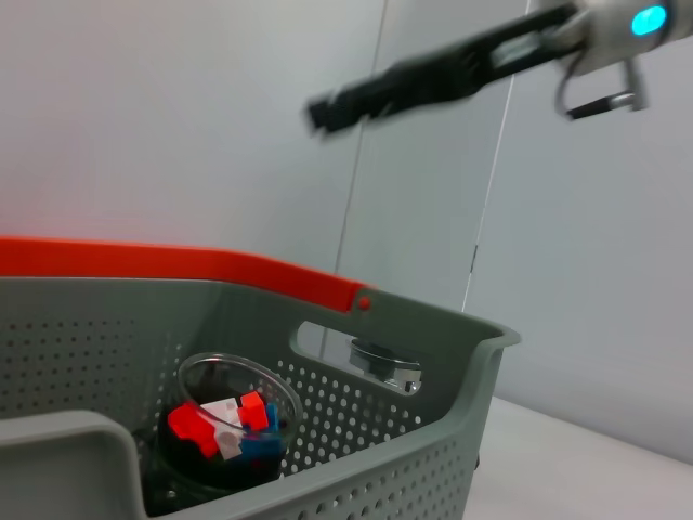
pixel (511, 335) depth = 0.365 m
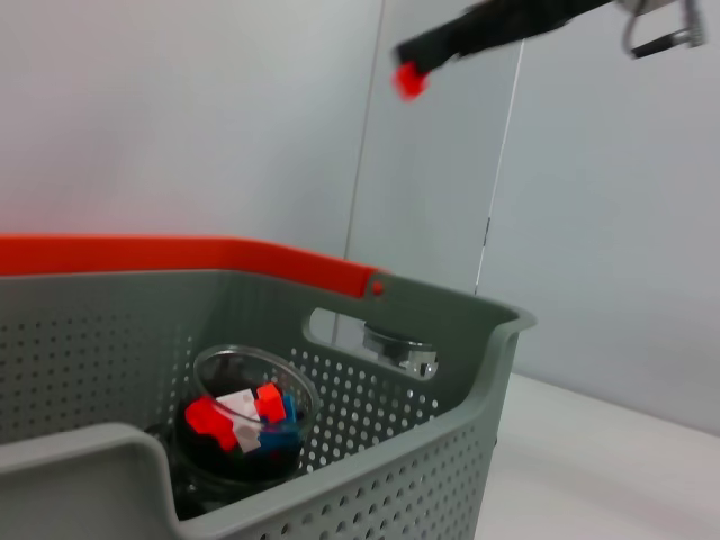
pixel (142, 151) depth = 0.465 m
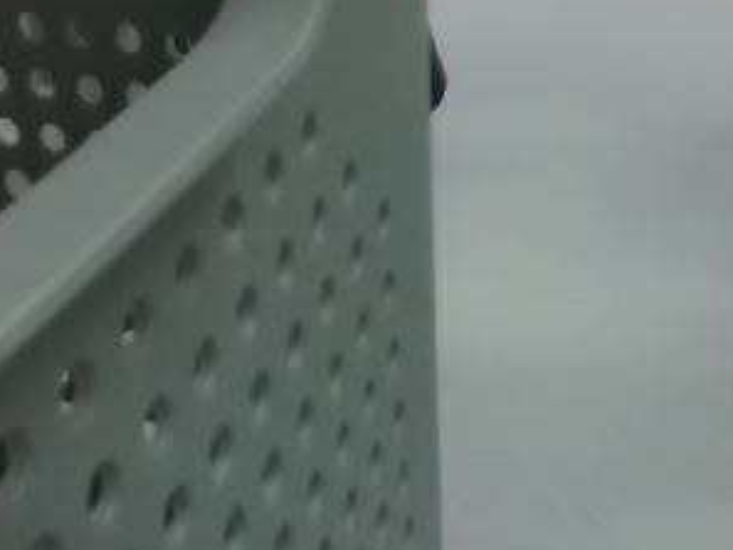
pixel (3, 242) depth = 0.107 m
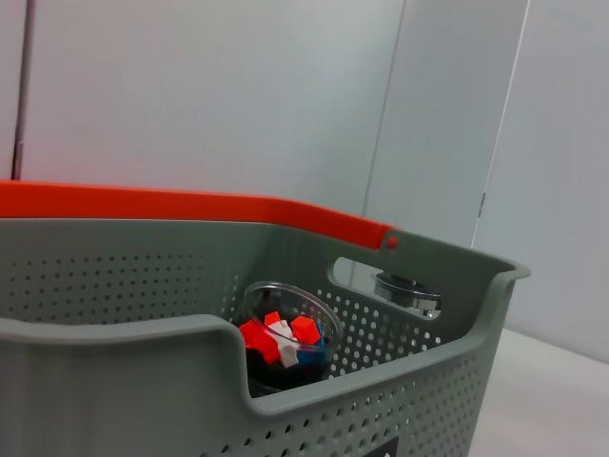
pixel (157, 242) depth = 0.460 m
